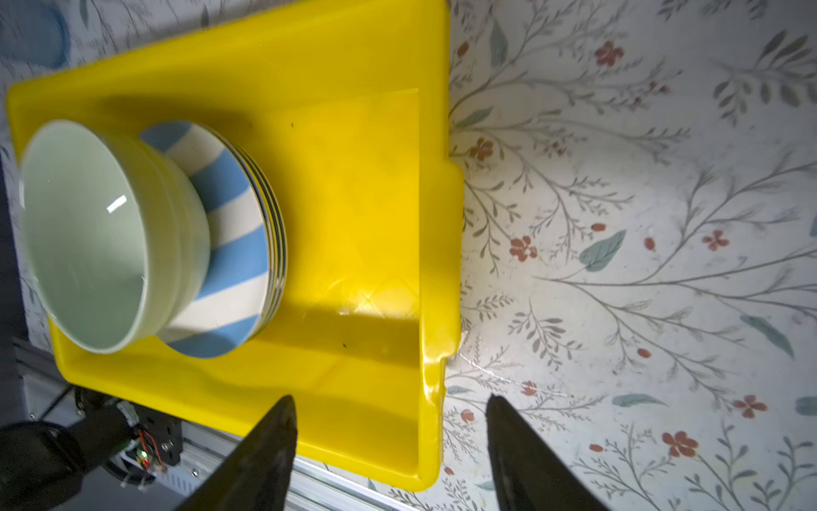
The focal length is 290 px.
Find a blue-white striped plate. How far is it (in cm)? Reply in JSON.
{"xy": [222, 318], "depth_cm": 26.3}
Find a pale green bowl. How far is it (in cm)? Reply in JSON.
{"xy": [112, 217], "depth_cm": 25.6}
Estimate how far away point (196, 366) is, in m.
0.26
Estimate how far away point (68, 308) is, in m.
0.23
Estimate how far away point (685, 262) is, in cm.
18.4
